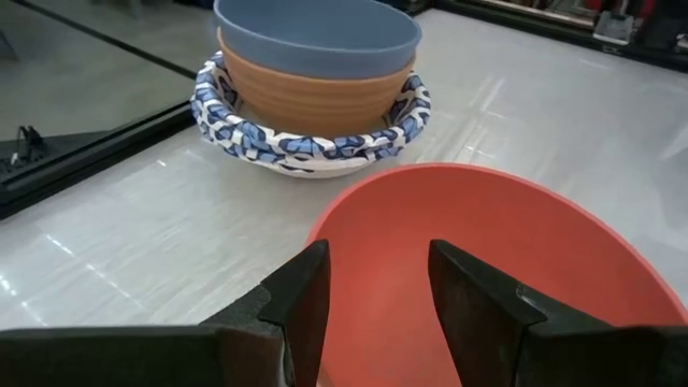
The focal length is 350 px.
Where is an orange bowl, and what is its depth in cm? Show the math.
Location: (309, 106)
Edges: (232, 78), (393, 102)
Size in pixels = sqrt((393 - 232)^2 + (102 - 78)^2) = 163 px
Actual size ≈ 11.7 cm
Distance = focal length * actual size / size in pixels = 350 * 11.7 / 163 = 25.1 cm
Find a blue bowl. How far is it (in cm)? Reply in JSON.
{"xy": [330, 39], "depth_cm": 32.2}
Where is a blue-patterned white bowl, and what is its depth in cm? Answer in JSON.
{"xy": [304, 156], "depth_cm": 22.9}
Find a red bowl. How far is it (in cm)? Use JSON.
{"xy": [467, 204], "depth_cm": 21.1}
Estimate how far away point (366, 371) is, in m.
0.176
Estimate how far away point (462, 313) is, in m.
0.081
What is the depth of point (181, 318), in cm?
20.4
